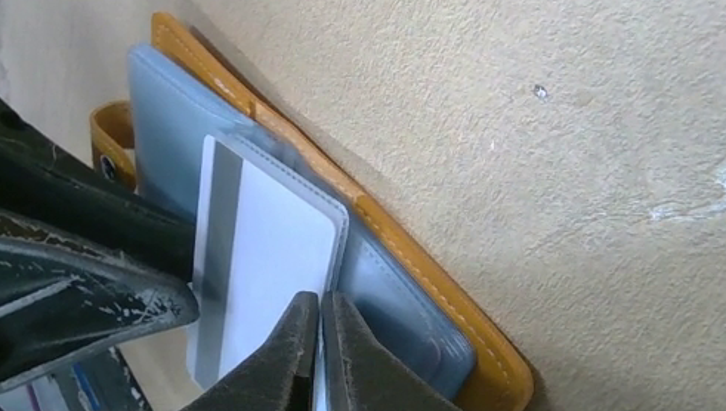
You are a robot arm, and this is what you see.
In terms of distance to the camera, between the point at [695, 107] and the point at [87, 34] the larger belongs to the point at [87, 34].
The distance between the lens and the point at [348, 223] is 14.4 cm.
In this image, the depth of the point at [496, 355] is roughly 12.2 cm.
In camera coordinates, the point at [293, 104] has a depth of 16.7 cm.
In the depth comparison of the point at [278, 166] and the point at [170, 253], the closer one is the point at [278, 166].
